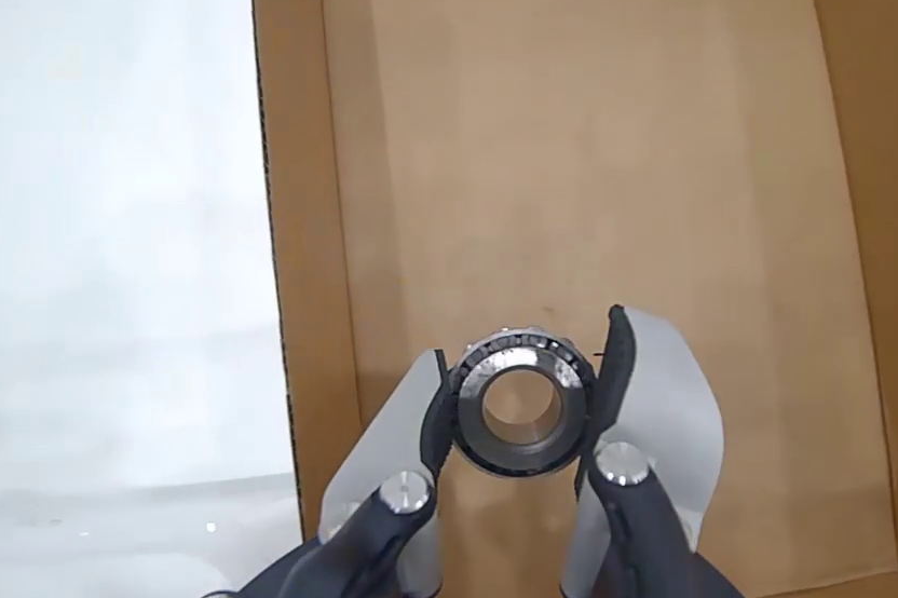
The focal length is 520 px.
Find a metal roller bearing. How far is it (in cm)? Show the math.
Pixel: (535, 446)
Edges: (522, 329), (522, 476)
Size in pixels = 476 - 329 = 147 px
True size ≈ 3.4 cm
Distance from the camera = focal length · true size / size in pixels = 520 · 3.4 / 147 = 12.0 cm
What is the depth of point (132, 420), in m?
0.207
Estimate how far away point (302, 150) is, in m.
0.166
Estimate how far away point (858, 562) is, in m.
0.193
